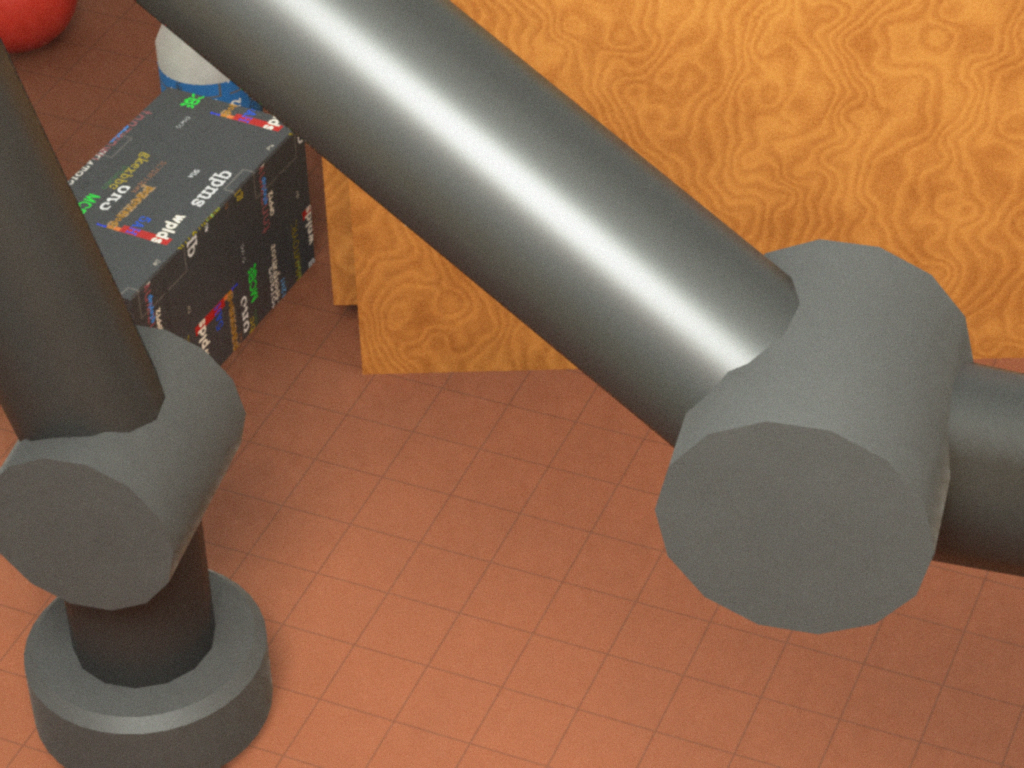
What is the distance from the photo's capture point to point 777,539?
605mm

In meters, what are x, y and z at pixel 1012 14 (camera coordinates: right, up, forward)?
(0.184, 0.136, 0.975)

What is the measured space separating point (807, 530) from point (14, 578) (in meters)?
0.467

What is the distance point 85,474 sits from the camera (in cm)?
82.2

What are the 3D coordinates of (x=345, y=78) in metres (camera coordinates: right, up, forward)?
(-0.039, 0.072, 0.623)

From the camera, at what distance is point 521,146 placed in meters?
0.617

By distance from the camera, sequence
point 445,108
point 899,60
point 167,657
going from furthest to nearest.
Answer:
point 899,60 > point 167,657 > point 445,108

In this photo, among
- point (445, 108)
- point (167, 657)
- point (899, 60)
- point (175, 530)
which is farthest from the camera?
point (899, 60)

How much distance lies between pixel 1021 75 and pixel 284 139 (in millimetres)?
298

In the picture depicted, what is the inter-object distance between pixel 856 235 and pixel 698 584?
441 mm

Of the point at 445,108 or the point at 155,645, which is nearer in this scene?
the point at 445,108

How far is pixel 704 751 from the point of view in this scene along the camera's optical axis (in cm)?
91.7

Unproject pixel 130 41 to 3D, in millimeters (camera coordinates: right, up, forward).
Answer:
(-184, 165, 1278)

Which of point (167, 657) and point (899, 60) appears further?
point (899, 60)

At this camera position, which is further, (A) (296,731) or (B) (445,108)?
(A) (296,731)

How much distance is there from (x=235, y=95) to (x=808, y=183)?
0.891 ft

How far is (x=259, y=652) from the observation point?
913 millimetres

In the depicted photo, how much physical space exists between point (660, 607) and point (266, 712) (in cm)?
15.1

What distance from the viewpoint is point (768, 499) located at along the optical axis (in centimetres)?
59.8

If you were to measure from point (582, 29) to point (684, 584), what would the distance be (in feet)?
0.682

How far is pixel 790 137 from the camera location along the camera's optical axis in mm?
1009

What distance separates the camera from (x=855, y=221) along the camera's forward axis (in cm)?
103.4

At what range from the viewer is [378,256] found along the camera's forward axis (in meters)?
1.042
